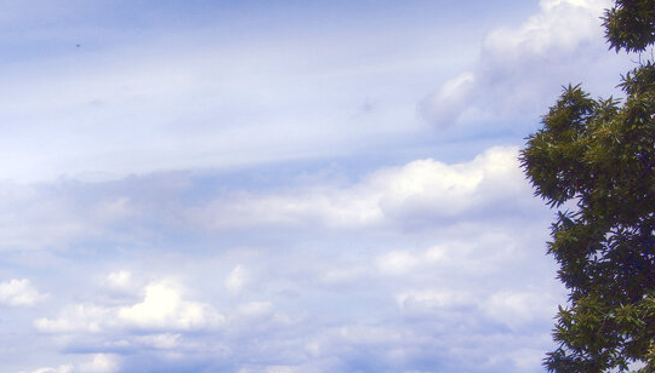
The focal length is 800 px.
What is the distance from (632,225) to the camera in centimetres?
1571

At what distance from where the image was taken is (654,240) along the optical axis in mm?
15584

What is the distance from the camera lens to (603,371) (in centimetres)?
1485

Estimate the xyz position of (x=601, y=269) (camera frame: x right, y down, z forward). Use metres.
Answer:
(5.25, 1.65, 15.71)

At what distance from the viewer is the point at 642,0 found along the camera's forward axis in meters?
16.3

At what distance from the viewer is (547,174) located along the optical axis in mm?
16289

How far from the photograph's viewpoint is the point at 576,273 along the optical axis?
15868mm

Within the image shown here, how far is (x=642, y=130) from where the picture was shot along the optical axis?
15.1m

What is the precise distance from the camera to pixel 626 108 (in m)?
15.0

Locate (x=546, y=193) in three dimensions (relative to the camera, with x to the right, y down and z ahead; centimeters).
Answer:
(434, 19, 1636)

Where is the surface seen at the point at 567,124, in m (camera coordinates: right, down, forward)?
(4.87, -1.21, 16.95)

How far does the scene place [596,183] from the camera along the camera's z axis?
1588cm
